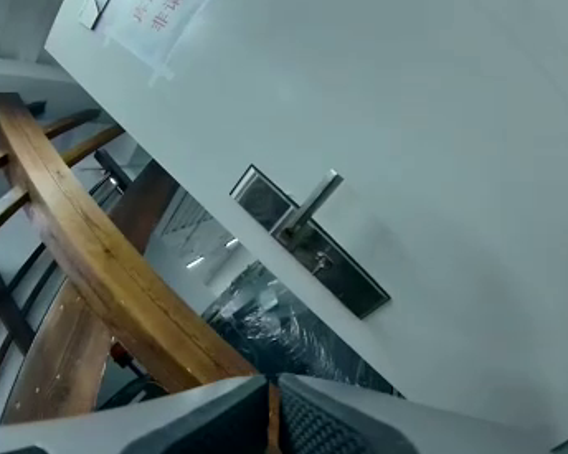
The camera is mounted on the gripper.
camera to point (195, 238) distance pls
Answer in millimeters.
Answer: around 3363 mm
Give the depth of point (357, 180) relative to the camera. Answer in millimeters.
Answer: around 394 mm
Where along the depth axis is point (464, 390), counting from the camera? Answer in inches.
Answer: around 16 in
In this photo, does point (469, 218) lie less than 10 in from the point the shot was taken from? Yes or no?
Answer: no
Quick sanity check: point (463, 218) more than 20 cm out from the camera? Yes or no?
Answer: yes
